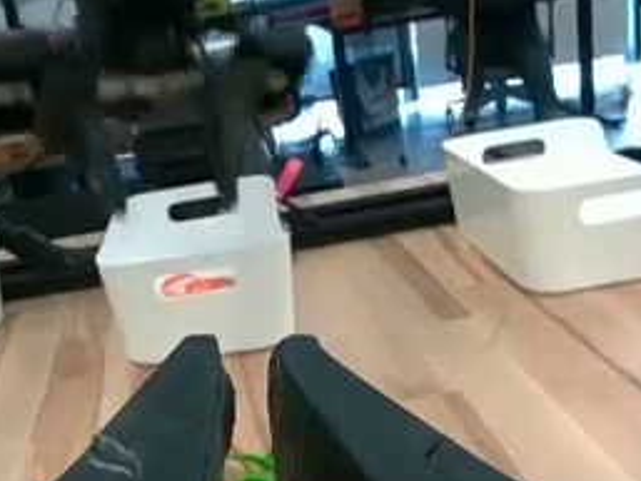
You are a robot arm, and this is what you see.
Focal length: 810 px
Tell me which of the spot at pixel (554, 322) and the spot at pixel (557, 48) sits nearer to the lens. Use a full sentence. -> Between the spot at pixel (554, 322) and the spot at pixel (557, 48), the one closer to the camera is the spot at pixel (554, 322).
Of the spot at pixel (175, 390) and the spot at pixel (512, 76), which has the smaller depth? Use a full sentence. -> In the depth comparison of the spot at pixel (175, 390) and the spot at pixel (512, 76), the closer one is the spot at pixel (175, 390).
Tell me how far into the scene the spot at pixel (248, 332) sits, measured from the camera. Use a full sentence. -> From the viewpoint of this photo, the spot at pixel (248, 332) is 56.9 cm away.
